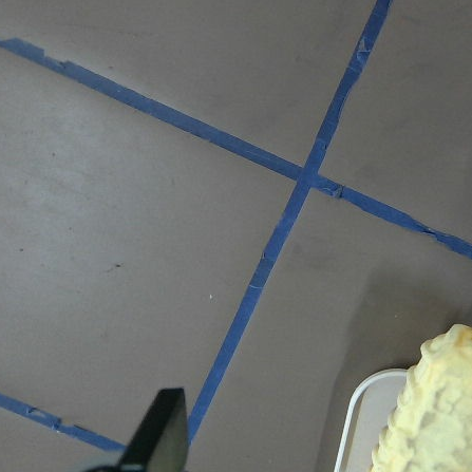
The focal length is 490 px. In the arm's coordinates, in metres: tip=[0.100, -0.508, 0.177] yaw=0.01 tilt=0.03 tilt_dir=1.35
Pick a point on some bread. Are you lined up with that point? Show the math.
Bread: at (433, 434)
Where the gripper would land: (312, 279)
Offset right in the picture ≈ 0.070 m
Offset up in the picture ≈ -0.088 m
Picture right, in the arm's axes = (cos(yaw), sin(yaw)) = (cos(0.01), sin(0.01)) = (1.000, 0.010)
Picture up, in the arm's axes = (-sin(yaw), cos(yaw)) = (-0.010, 1.000)
Move = offset right × picture right + offset up × picture up = 0.070 × (1.000, 0.010) + (-0.088) × (-0.010, 1.000) = (0.071, -0.087) m
Target = tip + move = (0.100, -0.508) + (0.071, -0.087) = (0.171, -0.595) m
Distance to move = √(0.071² + (-0.087)²) = 0.112 m
Lined up (within 0.02 m)? 0.112 ≥ 0.02, so no
